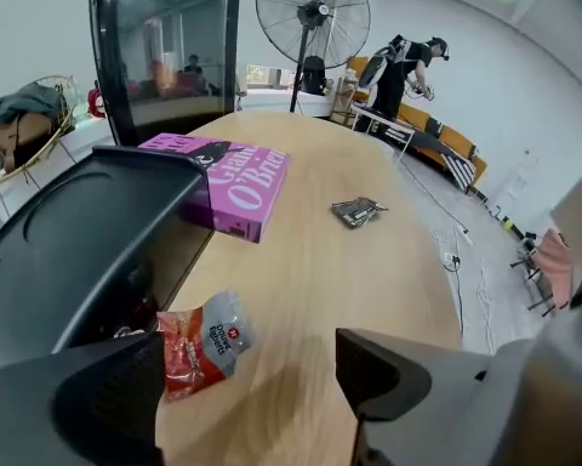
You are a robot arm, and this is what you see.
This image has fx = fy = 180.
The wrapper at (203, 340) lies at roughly 3.9 inches from the camera.
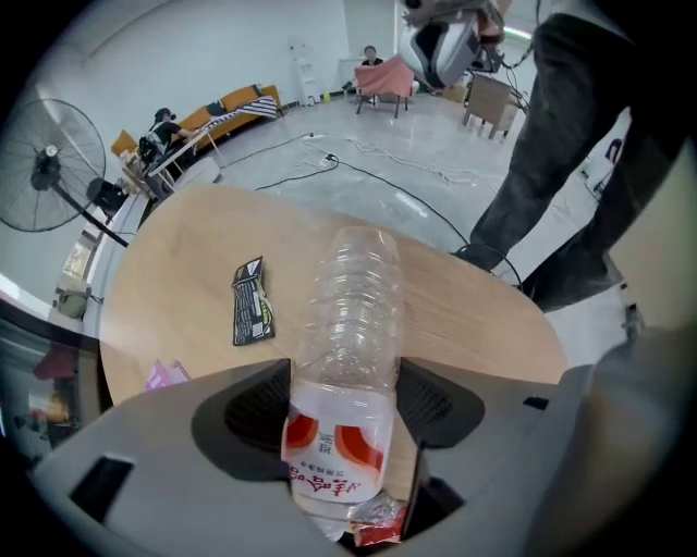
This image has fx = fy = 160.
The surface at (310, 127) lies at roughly 55.1 inches from the camera.
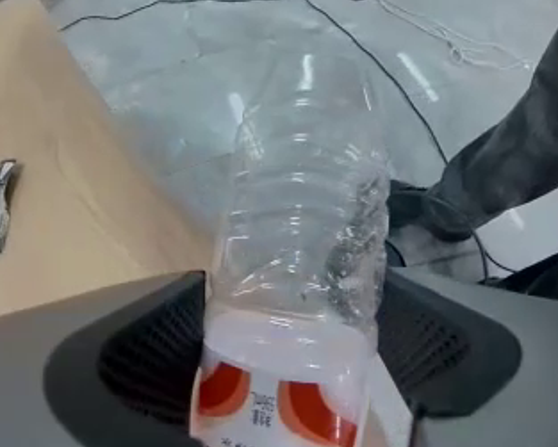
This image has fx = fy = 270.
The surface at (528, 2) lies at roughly 33.8 inches from the camera.
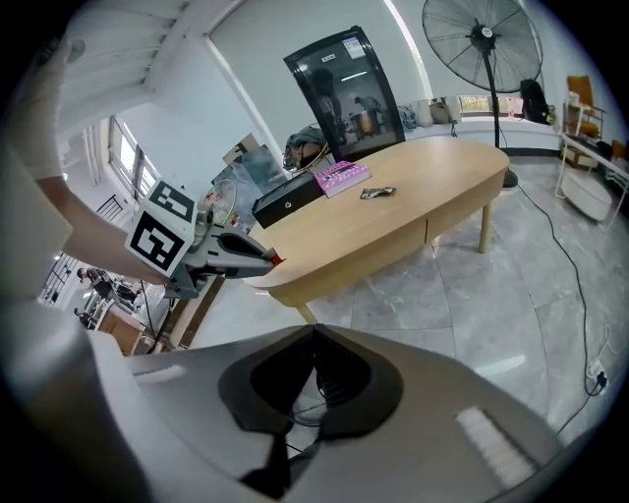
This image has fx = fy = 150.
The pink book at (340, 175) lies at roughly 18.3 inches from the camera.
